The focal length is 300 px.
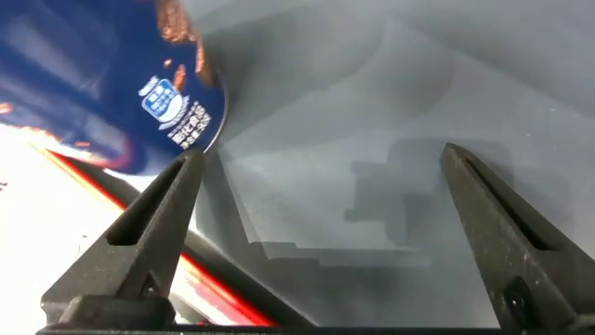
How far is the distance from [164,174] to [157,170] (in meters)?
0.019

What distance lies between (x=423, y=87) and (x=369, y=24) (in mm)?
38

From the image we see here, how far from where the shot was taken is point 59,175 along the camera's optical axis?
143 millimetres

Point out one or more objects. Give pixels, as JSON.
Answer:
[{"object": "blue can", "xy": [111, 84]}]

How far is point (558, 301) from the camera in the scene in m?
0.066

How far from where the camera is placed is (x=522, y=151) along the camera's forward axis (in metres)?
0.125

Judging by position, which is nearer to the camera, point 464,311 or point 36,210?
point 464,311

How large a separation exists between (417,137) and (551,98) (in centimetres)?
5.7

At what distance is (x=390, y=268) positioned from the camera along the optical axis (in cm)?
12.5

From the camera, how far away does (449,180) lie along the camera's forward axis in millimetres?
118

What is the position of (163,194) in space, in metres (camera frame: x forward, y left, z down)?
(0.101, 0.045, 0.008)

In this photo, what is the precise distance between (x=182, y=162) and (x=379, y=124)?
0.270 ft

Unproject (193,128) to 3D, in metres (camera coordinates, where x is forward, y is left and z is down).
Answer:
(0.119, 0.041, -0.016)

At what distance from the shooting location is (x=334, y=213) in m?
0.130

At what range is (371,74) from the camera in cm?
13.4

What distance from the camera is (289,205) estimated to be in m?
0.132

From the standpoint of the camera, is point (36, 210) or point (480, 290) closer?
point (480, 290)
